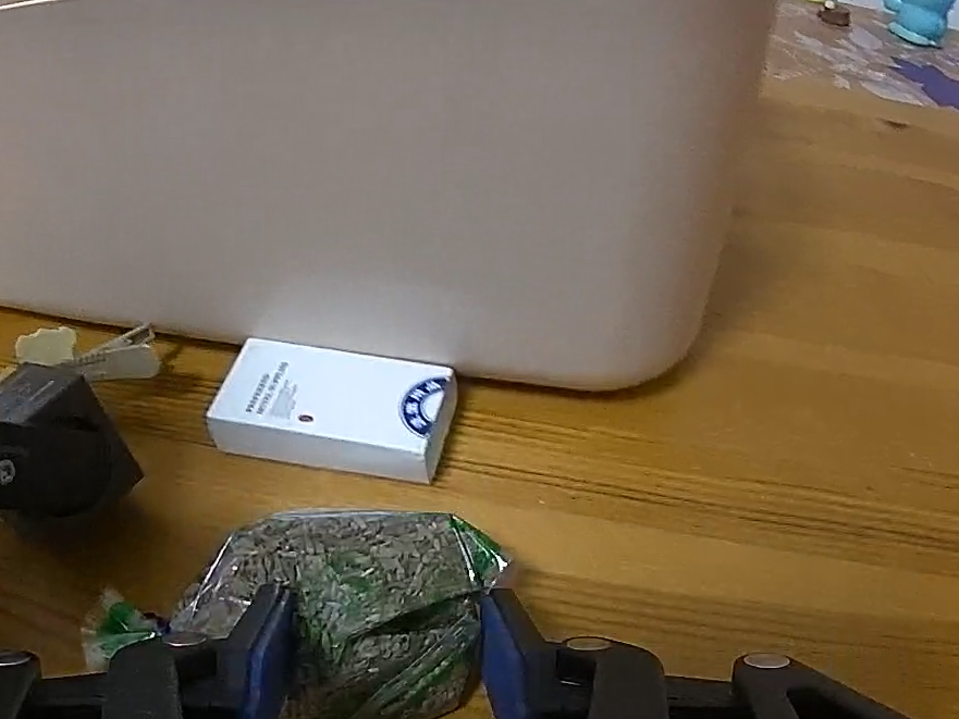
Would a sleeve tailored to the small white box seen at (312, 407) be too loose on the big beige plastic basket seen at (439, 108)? no
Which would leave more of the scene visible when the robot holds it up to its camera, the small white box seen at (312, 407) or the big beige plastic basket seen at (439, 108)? the small white box
